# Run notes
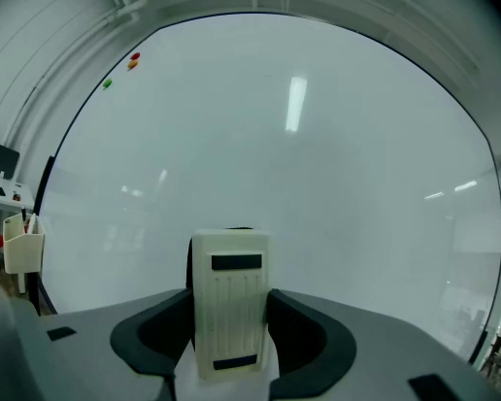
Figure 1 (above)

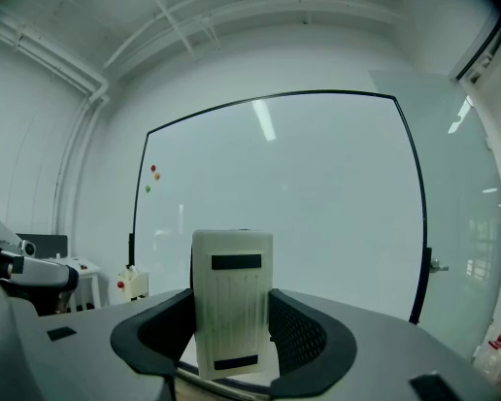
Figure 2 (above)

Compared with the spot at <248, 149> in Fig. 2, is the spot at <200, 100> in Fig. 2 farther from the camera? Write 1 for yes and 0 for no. 1
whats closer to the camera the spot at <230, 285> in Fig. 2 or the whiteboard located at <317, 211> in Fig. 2 spot at <230, 285> in Fig. 2
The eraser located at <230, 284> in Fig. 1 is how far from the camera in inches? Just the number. 3.2
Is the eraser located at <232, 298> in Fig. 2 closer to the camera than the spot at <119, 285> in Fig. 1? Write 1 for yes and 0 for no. 1
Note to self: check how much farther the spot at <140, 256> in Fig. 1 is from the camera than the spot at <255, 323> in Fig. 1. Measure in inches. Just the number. 1.7
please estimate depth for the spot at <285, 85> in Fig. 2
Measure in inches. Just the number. 30.0
